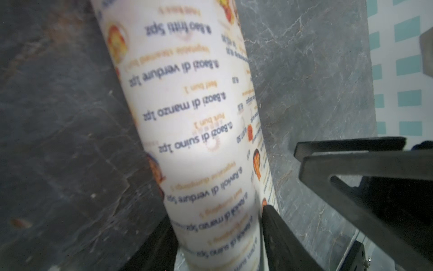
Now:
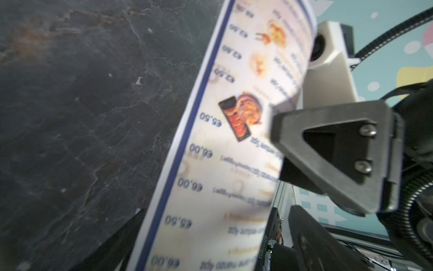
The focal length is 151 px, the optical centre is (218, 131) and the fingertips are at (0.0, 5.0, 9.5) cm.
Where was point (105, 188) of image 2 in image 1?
[136, 197]
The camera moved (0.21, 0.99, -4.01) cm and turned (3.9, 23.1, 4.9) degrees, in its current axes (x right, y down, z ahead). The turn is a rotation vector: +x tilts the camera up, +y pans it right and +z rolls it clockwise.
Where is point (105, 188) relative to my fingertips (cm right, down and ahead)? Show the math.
Same point in image 1: (136, 197)
Lens distortion: small
Corrected for the turn = (136, 197) rotated by (-3.9, -23.1, -4.9) degrees = (31, 254)
Parallax in x = 31 − 105 = -74 px
Pixels from centre = 31 − 218 = -187 px
Depth = (focal length × move right − pixels from centre × move ahead) / parallax = (151 × 0.21 − (-187) × (-4.01)) / (-74) = (31.71 − 749.87) / (-74) = -718.16 / (-74) = 9.7 cm
Right of the camera ≈ -7.3 cm
Down from the camera ≈ 3.4 cm
Offset = (right, down, depth) − fingertips = (-7.3, 3.4, 9.7) − (0.0, 5.0, 9.5) = (-7.3, -1.6, 0.2) cm
Would closing now pinch that exact spot? no
